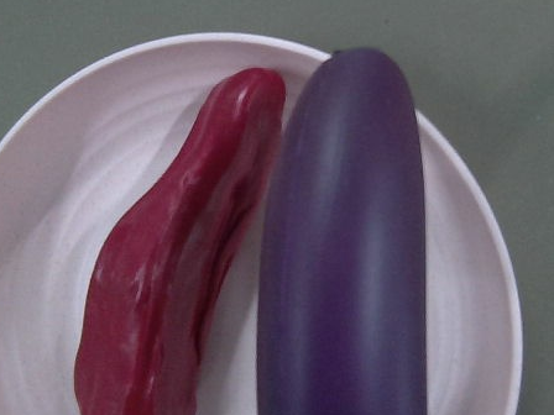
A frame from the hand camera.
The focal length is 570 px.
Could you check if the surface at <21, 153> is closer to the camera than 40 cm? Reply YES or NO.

YES

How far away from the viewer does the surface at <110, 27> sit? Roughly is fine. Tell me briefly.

In this image, the depth of the surface at <110, 27> is roughly 24 cm.

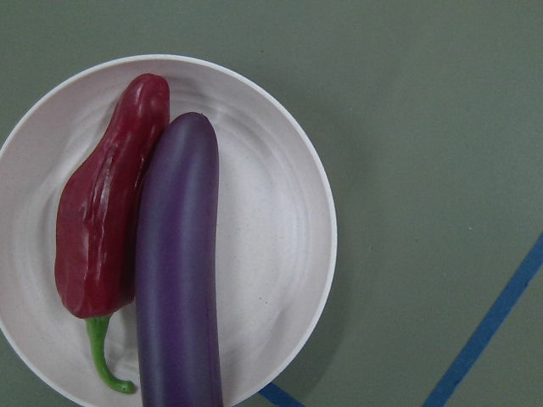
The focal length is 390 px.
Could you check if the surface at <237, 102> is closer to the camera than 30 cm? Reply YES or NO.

YES

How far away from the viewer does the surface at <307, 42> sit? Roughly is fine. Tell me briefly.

In this image, the depth of the surface at <307, 42> is roughly 24 cm.

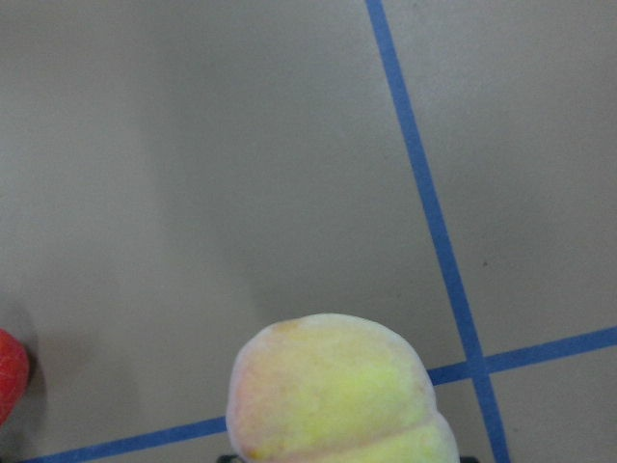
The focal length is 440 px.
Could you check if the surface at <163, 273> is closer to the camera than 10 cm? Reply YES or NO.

NO

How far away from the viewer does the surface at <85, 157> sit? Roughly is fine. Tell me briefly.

In this image, the depth of the surface at <85, 157> is roughly 34 cm.

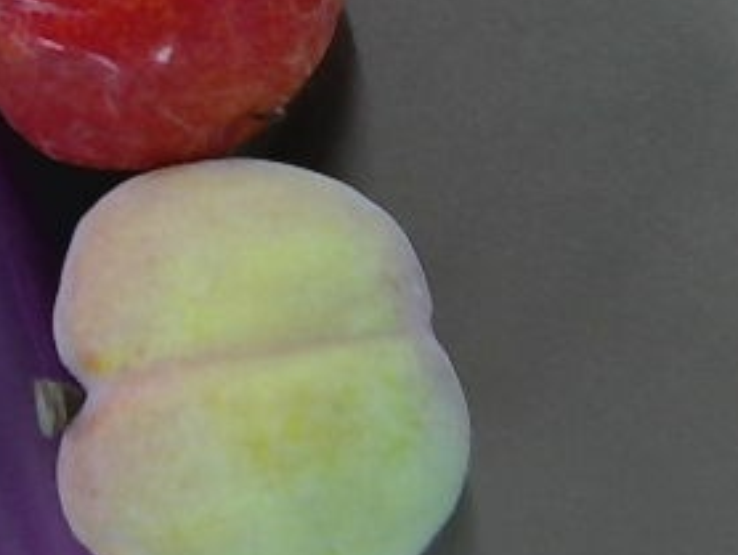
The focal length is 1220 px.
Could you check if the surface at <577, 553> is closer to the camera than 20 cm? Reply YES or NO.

NO

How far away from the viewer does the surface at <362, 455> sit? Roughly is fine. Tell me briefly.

In this image, the depth of the surface at <362, 455> is roughly 20 cm.

